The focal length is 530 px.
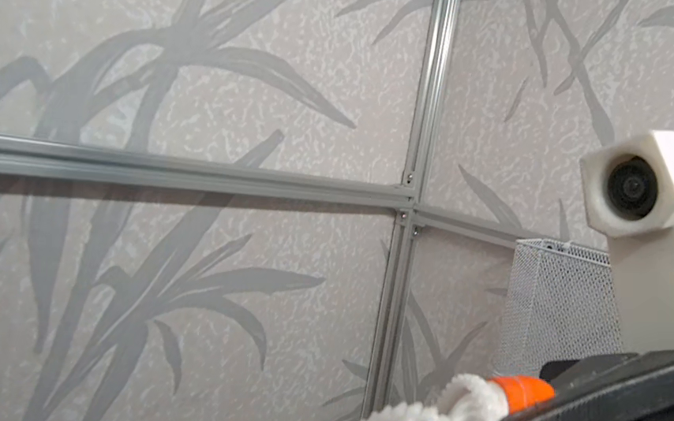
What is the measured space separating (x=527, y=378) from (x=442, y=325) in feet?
2.565

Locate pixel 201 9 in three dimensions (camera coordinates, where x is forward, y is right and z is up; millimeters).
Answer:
(636, -140, 209)

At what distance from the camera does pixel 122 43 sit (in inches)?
23.28

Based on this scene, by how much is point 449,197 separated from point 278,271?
0.304 meters

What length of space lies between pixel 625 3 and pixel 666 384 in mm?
717

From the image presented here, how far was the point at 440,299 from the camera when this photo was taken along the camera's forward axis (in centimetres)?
88.4

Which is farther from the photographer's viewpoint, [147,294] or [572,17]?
[572,17]

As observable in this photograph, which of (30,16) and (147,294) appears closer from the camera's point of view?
(30,16)

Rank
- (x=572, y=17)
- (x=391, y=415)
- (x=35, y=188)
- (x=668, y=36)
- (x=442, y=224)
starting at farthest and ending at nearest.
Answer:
(x=442, y=224)
(x=572, y=17)
(x=668, y=36)
(x=35, y=188)
(x=391, y=415)

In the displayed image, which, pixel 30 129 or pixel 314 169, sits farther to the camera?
pixel 314 169

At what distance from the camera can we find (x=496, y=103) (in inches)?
32.39

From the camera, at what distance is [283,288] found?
79.2 centimetres

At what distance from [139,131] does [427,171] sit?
0.468 meters

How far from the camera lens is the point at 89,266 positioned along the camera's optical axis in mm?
613

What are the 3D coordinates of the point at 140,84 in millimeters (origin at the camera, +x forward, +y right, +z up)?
(611, -194, 122)

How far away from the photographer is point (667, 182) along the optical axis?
15.4 cm

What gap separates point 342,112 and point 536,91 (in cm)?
29.7

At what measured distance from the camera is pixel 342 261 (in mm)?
860

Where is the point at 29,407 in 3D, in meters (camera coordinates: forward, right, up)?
(0.603, -0.291, -0.181)

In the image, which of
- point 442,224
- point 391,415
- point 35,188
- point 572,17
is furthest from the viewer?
point 442,224

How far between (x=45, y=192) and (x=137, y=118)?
0.107 metres

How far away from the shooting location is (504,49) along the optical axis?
0.817m

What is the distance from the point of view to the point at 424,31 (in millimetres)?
885
